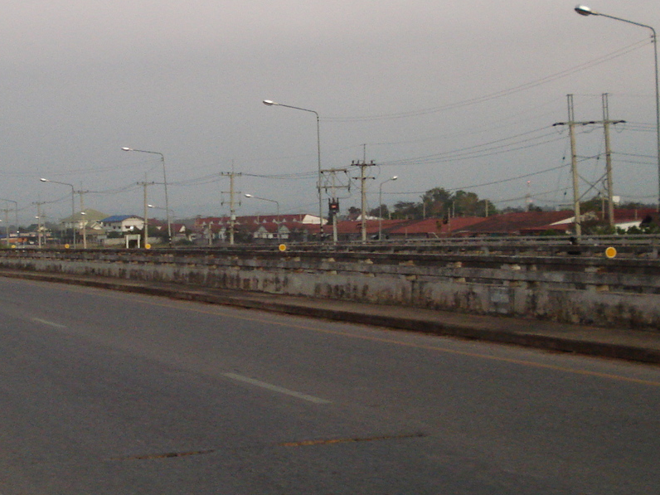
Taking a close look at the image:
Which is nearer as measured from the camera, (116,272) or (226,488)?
(226,488)

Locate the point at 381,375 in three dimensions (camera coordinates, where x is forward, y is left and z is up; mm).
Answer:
(12772, -591, -1490)

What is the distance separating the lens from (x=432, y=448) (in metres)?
8.65

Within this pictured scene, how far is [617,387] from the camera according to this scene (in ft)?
38.3

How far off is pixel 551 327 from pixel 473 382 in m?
4.87

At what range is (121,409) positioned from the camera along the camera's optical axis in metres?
10.6

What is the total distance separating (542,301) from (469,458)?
985 centimetres

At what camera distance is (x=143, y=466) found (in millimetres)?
8106

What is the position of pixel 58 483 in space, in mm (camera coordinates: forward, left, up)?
(7570, 1930, -1682)

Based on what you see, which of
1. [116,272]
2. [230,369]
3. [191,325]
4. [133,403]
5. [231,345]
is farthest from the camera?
[116,272]

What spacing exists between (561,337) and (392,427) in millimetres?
6412

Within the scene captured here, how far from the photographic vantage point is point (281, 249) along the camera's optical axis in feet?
185

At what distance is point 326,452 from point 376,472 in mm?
761

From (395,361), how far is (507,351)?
195cm

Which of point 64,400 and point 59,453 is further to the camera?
point 64,400

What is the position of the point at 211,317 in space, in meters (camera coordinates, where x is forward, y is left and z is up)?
(21.86, 2.43, -1.42)

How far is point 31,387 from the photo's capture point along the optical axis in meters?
12.1

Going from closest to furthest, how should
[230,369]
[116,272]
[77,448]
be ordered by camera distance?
[77,448], [230,369], [116,272]

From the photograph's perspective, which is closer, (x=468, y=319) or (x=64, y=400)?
(x=64, y=400)

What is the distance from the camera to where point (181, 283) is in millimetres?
32411

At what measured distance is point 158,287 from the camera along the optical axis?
1228 inches

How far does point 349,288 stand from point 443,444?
14.7 m

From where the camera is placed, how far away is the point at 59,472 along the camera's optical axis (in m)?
7.93
